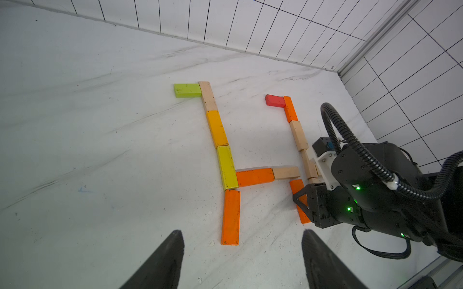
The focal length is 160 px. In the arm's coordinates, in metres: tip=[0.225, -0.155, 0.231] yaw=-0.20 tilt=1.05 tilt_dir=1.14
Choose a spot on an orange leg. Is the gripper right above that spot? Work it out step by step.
Orange leg: at (230, 217)
Spot straight below the gripper: (190, 244)
Error right in the image ≈ 0.064 m
Error up in the image ≈ 0.040 m
Image right, in the arm's axes = (cos(yaw), sin(yaw)) = (cos(-0.20), sin(-0.20)) = (0.980, -0.199)
Image up, in the arm's axes = (-sin(yaw), cos(yaw)) = (0.199, 0.980)
Move = error right × image right + error up × image up = 0.064 × (0.980, -0.199) + 0.040 × (0.199, 0.980) = (0.071, 0.026) m
Target = tip + move = (0.225, -0.155) + (0.071, 0.026) = (0.296, -0.129) m
Distance to move = √(0.071² + 0.026²) = 0.076 m
Lined up (within 0.02 m)? 0.076 ≥ 0.02, so no
